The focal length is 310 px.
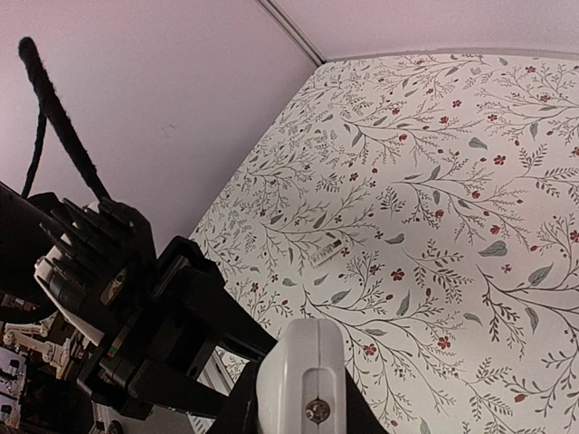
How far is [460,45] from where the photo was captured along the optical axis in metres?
0.479

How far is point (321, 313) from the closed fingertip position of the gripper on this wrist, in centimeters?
32.2

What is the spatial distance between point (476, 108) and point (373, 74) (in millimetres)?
294

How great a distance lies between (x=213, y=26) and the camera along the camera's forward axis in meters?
0.701

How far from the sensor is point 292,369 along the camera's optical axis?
0.060m

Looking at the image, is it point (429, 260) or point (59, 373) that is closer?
point (429, 260)

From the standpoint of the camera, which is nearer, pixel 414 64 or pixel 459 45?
pixel 459 45

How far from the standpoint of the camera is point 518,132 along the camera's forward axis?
32.5 centimetres

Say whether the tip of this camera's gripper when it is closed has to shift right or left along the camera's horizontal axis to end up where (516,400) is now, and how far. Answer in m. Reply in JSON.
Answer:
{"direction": "right", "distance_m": 0.205}

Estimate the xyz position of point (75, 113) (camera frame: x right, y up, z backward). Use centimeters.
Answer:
(-52.4, 24.9, -59.7)

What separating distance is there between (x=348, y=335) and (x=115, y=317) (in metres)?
0.295

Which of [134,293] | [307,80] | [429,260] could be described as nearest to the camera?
[134,293]

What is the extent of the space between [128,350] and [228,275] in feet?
1.550

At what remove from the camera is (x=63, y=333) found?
3.611ft

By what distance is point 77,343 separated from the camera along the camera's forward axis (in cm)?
104.3

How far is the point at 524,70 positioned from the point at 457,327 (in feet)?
1.334

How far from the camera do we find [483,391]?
22.1 centimetres

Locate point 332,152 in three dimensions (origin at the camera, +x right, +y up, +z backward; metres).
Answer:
(0.078, 0.120, -0.572)

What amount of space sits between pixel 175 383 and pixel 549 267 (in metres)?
0.335

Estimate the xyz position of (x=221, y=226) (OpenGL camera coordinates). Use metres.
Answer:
(-0.162, -0.025, -0.705)

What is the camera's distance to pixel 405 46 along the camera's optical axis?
589mm

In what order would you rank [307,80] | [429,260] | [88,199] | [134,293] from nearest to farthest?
[134,293] < [429,260] < [88,199] < [307,80]

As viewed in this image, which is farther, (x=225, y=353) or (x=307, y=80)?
(x=307, y=80)

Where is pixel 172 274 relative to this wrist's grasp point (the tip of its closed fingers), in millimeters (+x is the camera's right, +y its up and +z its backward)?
(-63, 22, -58)

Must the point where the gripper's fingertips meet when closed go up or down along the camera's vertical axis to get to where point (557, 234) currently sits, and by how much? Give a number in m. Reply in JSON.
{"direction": "up", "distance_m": 0.033}

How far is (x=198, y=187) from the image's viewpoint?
822 mm

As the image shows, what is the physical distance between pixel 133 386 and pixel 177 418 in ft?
1.584
